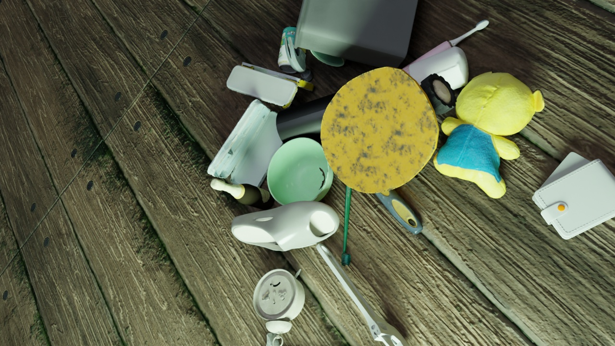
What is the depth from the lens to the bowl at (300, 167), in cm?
94.2
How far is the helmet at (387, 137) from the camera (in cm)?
81.3
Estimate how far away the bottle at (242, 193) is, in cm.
94.8
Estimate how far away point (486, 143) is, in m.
0.73
